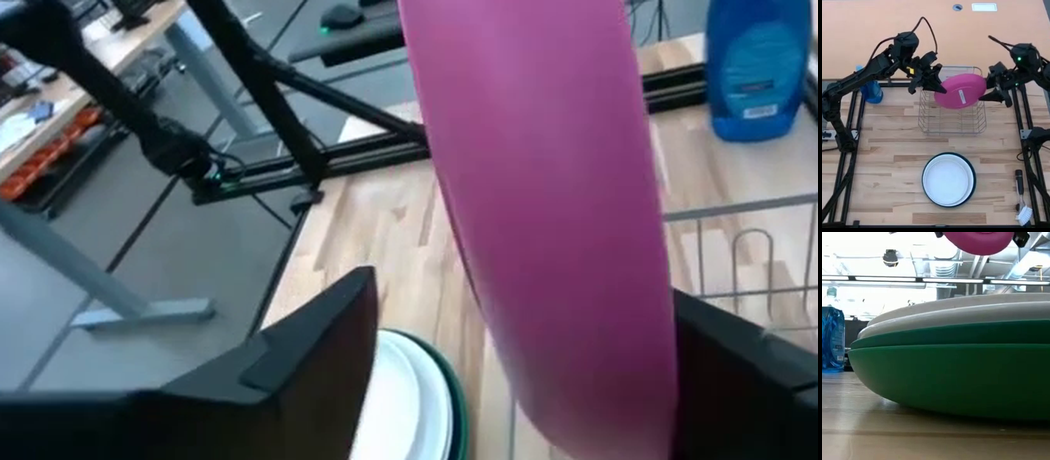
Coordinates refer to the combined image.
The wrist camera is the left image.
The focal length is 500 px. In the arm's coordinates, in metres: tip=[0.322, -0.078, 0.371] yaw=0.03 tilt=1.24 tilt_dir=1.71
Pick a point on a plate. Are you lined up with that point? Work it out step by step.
Plate: at (546, 191)
Spot straight below the gripper: (498, 290)
Error right in the image ~ 0.014 m
Error up in the image ~ -0.022 m (as if seen from straight overhead; perspective puts the point's pixel above the landing spot)
Image right, in the arm's axes = (cos(yaw), sin(yaw)) = (cos(0.03), sin(0.03)) = (1.000, 0.030)
Image up, in the arm's axes = (-sin(yaw), cos(yaw)) = (-0.030, 1.000)
Move = error right * image right + error up * image up = 0.014 * (1.000, 0.030) + (-0.022) * (-0.030, 1.000) = (0.015, -0.022) m
Target = tip + move = (0.322, -0.078) + (0.015, -0.022) = (0.337, -0.100) m
Distance to move = sqrt(0.015**2 + (-0.022)**2) = 0.027 m
Lined up (within 0.02 m)? 0.027 >= 0.02, so no
